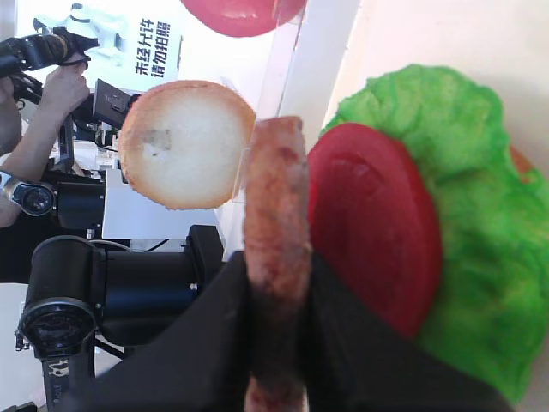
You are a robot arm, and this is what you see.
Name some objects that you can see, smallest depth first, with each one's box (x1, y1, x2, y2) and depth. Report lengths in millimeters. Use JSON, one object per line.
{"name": "green lettuce leaf", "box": [325, 64, 549, 402], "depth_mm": 106}
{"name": "red tomato slice", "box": [308, 124, 442, 337], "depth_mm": 139}
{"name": "wristwatch", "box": [0, 169, 55, 216], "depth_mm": 856}
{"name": "white paper sign", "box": [16, 0, 184, 91], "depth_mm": 2706}

